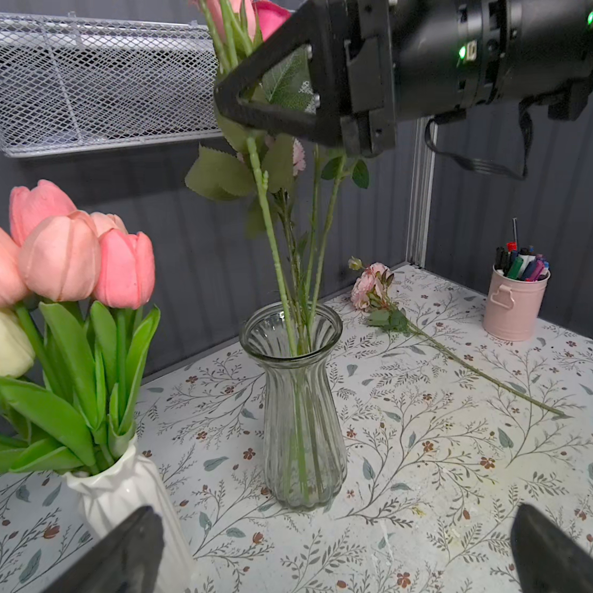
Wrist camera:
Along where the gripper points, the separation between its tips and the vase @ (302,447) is 21 cm.
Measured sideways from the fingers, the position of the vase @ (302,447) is 3 cm to the left.
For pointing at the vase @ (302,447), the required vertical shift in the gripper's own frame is down.
